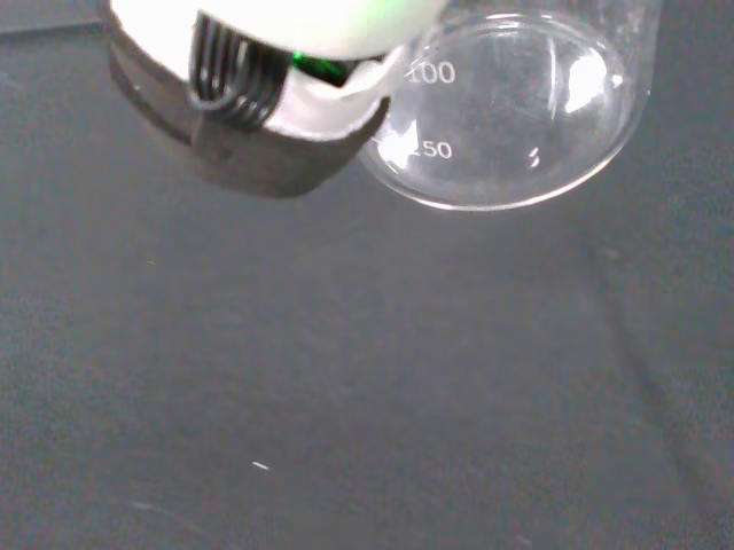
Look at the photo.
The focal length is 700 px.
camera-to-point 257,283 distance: 11.7 in
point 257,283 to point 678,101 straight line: 9.3 in
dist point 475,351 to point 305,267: 3.2 in
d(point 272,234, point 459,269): 3.4 in
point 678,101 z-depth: 14.4 in
